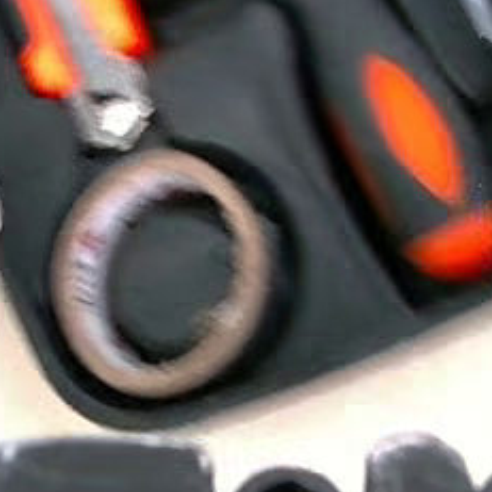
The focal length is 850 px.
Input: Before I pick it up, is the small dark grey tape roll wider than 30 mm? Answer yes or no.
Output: yes
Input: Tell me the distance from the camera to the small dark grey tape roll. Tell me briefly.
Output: Roughly 185 mm from the viewpoint.
